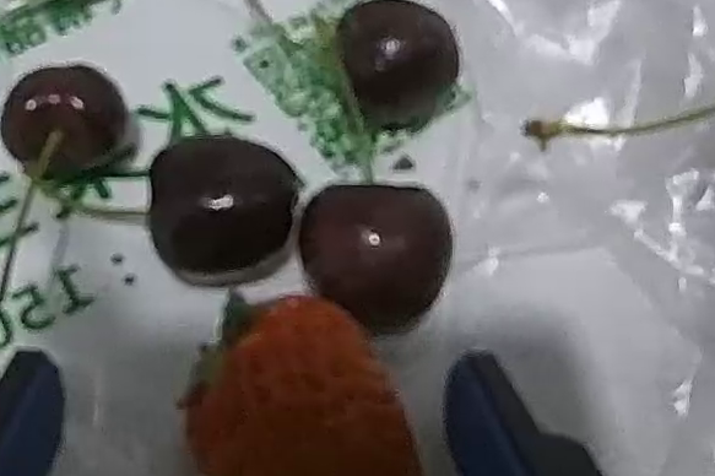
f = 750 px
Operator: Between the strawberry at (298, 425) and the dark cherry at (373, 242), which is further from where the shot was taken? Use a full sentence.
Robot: Of the dark cherry at (373, 242) and the strawberry at (298, 425), the camera is farther from the dark cherry.
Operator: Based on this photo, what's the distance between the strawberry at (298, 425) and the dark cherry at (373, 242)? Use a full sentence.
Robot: The direct distance between the strawberry at (298, 425) and the dark cherry at (373, 242) works out to 0.036 m.
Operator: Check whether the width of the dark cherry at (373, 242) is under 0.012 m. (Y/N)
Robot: N
